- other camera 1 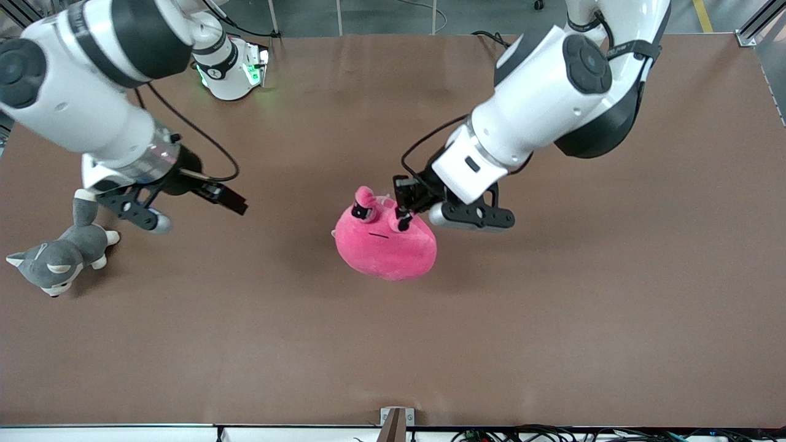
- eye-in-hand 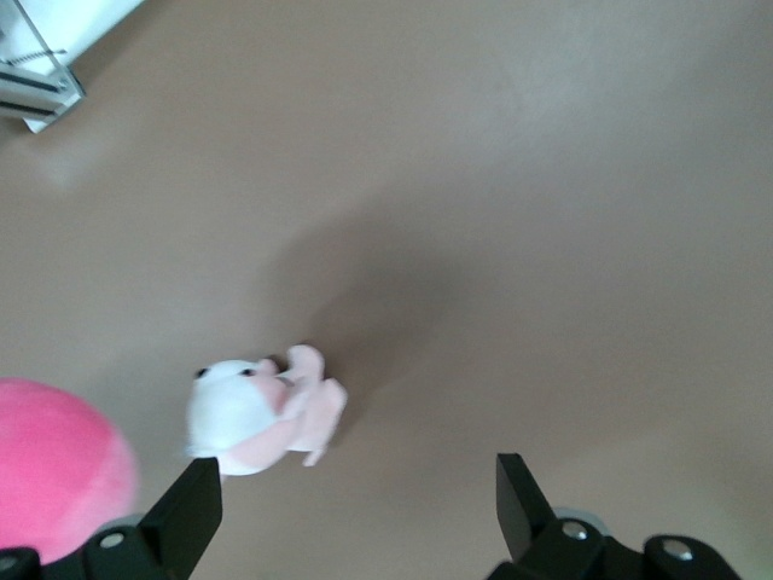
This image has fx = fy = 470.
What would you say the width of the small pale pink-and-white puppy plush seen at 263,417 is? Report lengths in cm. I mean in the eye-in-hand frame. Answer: Looks like 9.2 cm.
